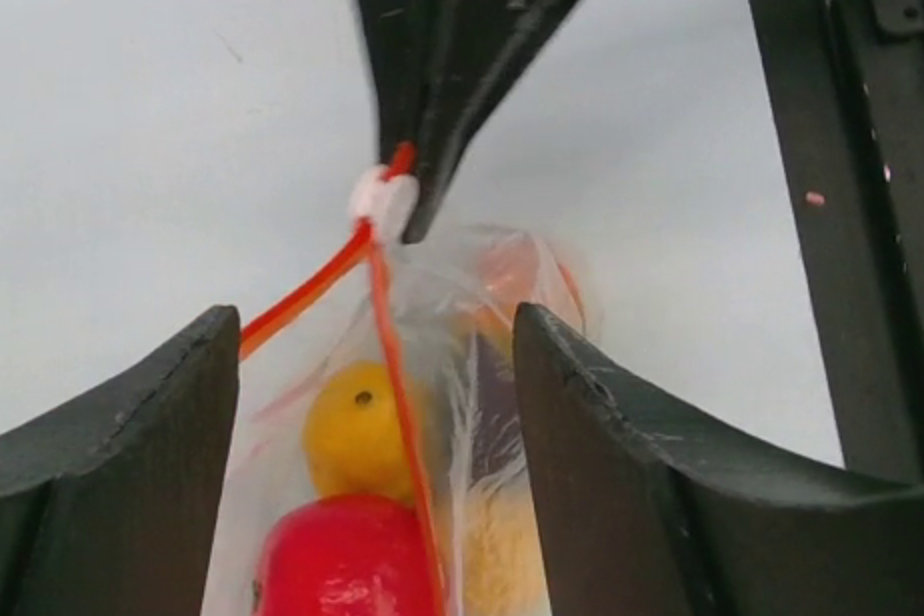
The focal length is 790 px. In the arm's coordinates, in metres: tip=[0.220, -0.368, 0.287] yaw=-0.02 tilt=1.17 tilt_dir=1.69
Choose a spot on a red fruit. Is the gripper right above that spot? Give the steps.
Red fruit: pixel (339, 601)
Spot straight below the gripper: (539, 392)
Offset right in the image ≈ -0.057 m
Offset up in the image ≈ -0.077 m
Image right, in the arm's axes = (cos(yaw), sin(yaw)) = (cos(-0.02), sin(-0.02)) = (1.000, -0.020)
Image up, in the arm's axes = (-sin(yaw), cos(yaw)) = (0.020, 1.000)
Move = offset right × image right + offset up × image up = -0.057 × (1.000, -0.020) + (-0.077) × (0.020, 1.000) = (-0.059, -0.076) m
New position = tip + move = (0.220, -0.368) + (-0.059, -0.076) = (0.161, -0.444) m
Length of the move = √((-0.059)² + (-0.076)²) = 0.096 m
Lined up (within 0.02 m)? 0.096 ≥ 0.02, so no
